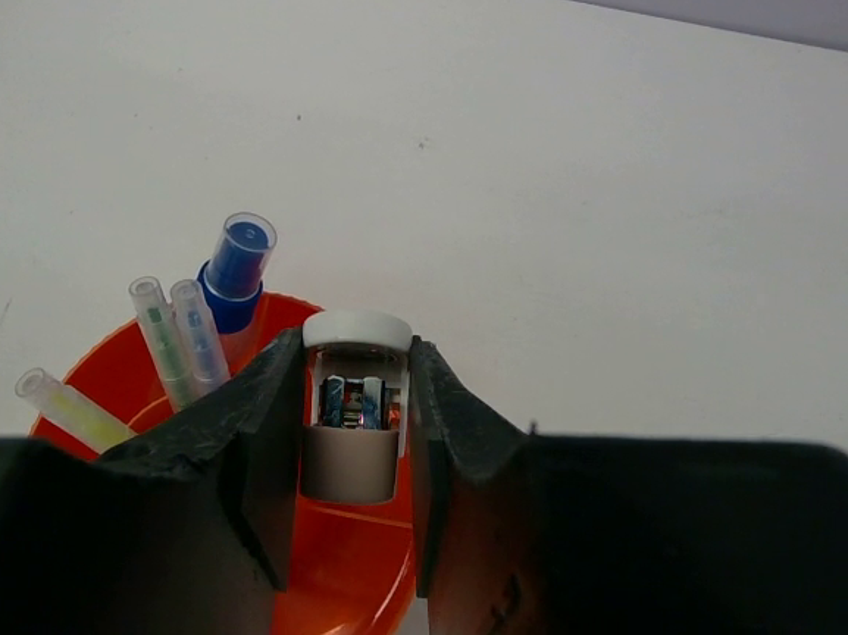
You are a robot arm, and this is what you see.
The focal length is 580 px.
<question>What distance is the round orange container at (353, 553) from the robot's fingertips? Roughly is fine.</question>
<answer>The fingertips are 0.09 m from the round orange container.</answer>
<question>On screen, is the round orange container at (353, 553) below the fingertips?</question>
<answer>Yes.</answer>
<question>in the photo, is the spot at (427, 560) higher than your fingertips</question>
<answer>No.</answer>
